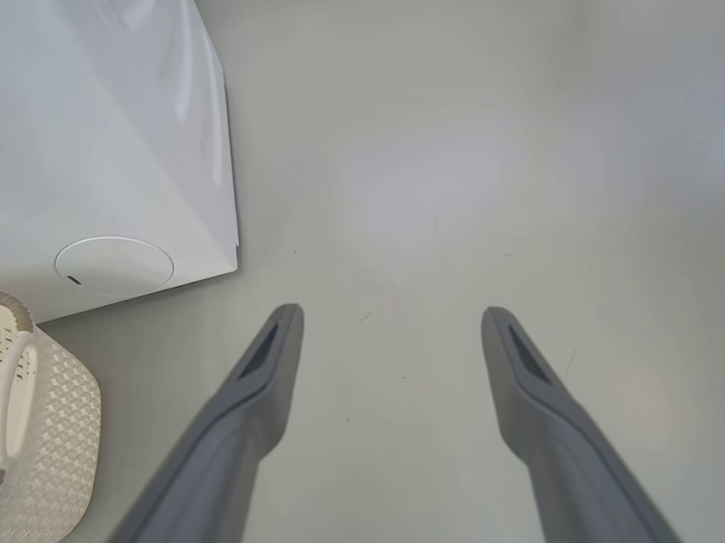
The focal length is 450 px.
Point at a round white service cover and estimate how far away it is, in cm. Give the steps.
Location: (113, 265)
Edge pixels: (61, 251), (168, 280)
Size in the image = √((168 - 61)² + (280 - 251)²) = 111 px
Actual size ≈ 10.5 cm
Depth = focal length × actual size / size in the image = 450 × 10.5 / 111 = 42.6 cm
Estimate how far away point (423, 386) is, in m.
0.433
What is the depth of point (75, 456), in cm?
38.7
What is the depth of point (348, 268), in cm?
51.4
